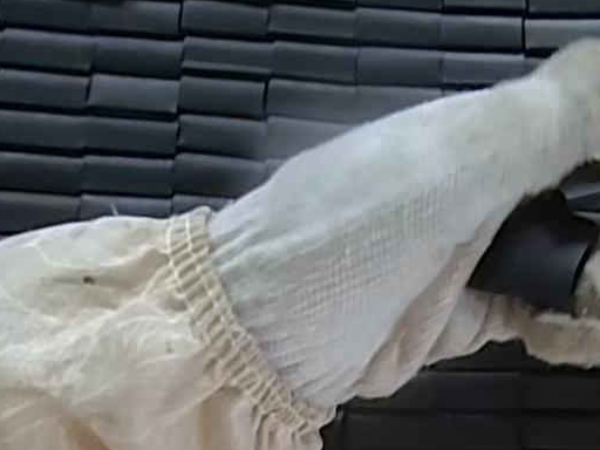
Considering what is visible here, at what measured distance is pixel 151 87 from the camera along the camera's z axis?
0.947 feet

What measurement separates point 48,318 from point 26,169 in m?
0.12

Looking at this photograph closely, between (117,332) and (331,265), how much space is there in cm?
4.8

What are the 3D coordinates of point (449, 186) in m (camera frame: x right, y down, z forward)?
(0.034, -0.008, 0.161)

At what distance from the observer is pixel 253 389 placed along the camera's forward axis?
180 millimetres

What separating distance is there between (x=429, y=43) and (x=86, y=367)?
0.17 meters

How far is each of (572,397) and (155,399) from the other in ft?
0.49

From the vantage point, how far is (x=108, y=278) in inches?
7.16

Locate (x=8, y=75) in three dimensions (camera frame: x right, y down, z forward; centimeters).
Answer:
(-9.9, -5.2, 29.7)

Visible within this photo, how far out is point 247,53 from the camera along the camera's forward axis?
0.938 ft

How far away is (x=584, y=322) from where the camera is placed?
0.577 feet

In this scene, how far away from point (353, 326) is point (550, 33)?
6.26 inches

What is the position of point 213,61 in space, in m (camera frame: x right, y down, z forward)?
(-0.028, -0.059, 0.288)

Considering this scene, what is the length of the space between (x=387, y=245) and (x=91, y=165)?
15.4 centimetres

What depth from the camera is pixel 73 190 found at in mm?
288

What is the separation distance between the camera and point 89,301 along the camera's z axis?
0.18 metres

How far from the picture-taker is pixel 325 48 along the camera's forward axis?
28.3 centimetres

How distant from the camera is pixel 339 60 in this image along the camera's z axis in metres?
0.28
